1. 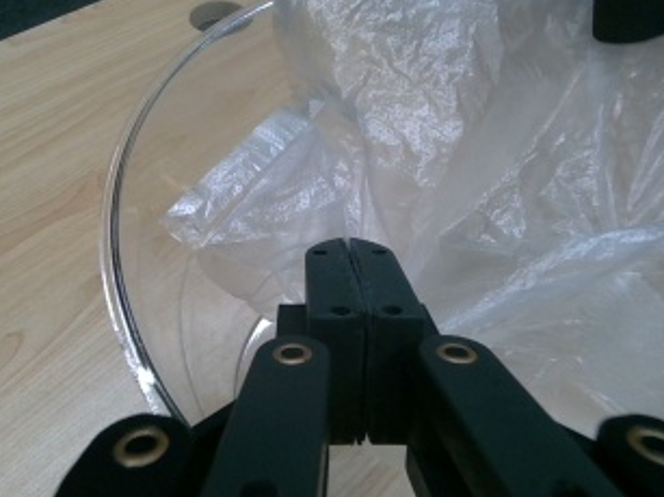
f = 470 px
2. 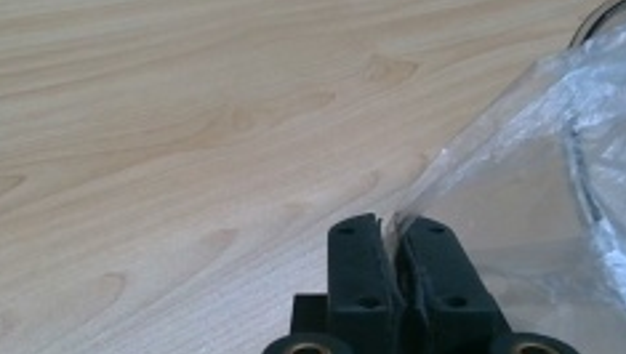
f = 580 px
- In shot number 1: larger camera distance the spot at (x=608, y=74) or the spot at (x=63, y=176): spot at (x=63, y=176)
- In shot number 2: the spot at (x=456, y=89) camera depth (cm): 35.9
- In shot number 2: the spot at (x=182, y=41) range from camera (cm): 33.0
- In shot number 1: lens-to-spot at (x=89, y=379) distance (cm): 22.0
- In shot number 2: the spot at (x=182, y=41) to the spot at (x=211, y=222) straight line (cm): 12.2
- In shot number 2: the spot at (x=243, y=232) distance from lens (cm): 25.7
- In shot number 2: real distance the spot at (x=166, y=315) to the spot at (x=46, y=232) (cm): 6.1
